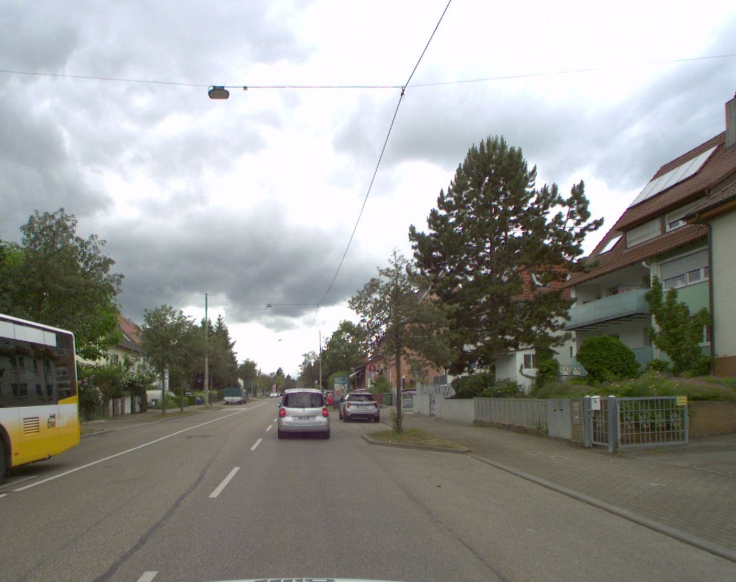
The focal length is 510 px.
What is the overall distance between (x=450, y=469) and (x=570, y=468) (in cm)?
213

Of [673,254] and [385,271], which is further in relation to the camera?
[673,254]

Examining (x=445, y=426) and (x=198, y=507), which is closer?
(x=198, y=507)

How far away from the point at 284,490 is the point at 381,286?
9668 mm

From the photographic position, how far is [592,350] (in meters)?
21.2

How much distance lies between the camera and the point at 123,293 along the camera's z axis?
49.9ft

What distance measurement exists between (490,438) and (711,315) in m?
12.5

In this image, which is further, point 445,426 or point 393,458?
point 445,426

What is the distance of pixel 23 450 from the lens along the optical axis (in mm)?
7680

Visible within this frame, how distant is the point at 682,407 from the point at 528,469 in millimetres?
5827

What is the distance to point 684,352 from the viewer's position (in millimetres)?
22356

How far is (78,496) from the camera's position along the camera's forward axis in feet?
22.0

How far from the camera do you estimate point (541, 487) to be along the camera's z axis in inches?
328

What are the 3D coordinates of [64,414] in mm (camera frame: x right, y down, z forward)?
(-6171, 2392, 9208)

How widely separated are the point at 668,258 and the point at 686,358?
625cm

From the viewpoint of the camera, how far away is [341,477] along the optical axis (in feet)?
28.4

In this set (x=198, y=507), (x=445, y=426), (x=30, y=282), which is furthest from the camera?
(x=445, y=426)

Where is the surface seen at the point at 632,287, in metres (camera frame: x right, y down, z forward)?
(13.48, 0.11, 29.74)

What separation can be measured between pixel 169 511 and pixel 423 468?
5.44 metres

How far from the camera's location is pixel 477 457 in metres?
11.6

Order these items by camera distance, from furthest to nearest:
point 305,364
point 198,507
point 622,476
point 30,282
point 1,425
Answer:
point 305,364
point 30,282
point 622,476
point 1,425
point 198,507

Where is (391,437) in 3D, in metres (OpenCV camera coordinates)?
(0.60, 4.13, 14.28)

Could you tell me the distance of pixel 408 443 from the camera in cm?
1353
